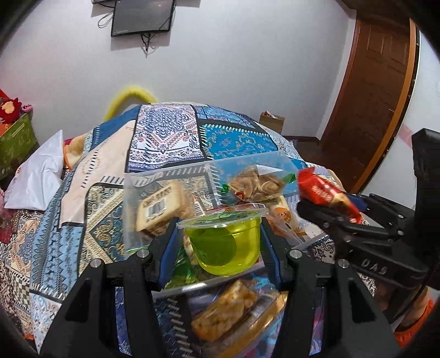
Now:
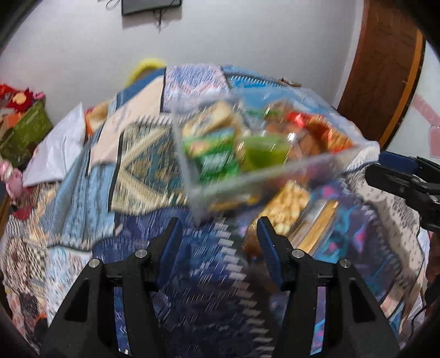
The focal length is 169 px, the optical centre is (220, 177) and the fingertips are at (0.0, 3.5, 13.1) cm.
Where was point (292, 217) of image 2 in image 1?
[235, 317]
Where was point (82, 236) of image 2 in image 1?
[58, 289]
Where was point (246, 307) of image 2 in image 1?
out of view
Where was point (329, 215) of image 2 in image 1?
[279, 307]
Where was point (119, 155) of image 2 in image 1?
[85, 216]
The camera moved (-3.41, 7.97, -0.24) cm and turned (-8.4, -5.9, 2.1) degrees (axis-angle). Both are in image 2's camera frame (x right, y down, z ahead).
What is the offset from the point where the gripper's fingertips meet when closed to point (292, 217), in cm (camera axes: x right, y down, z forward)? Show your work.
Match in image 1: (235, 317)
Lens distortion: too large to triangulate
Estimated depth ≈ 13.9 cm
Right of the camera ≈ 6.5 cm
Down from the camera ≈ 3.6 cm
Offset = (right, down, depth) - fingertips = (6.5, 3.6, 13.9) - (0.0, 3.5, 13.1) = (6.5, 0.1, 0.8) cm
If I closed now, would that point be between the fingertips? no
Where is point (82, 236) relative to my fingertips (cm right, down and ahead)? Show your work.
Match in image 1: (58, 289)
Lens distortion: too large to triangulate
Estimated depth ≈ 18.0 cm
Right of the camera ≈ -20.7 cm
Down from the camera ≈ 8.8 cm
Offset = (right, down, depth) - fingertips = (-20.7, 8.8, 18.0) - (0.0, 3.5, 13.1) = (-20.7, 5.3, 4.9) cm
If I closed now, would that point be between the fingertips? no
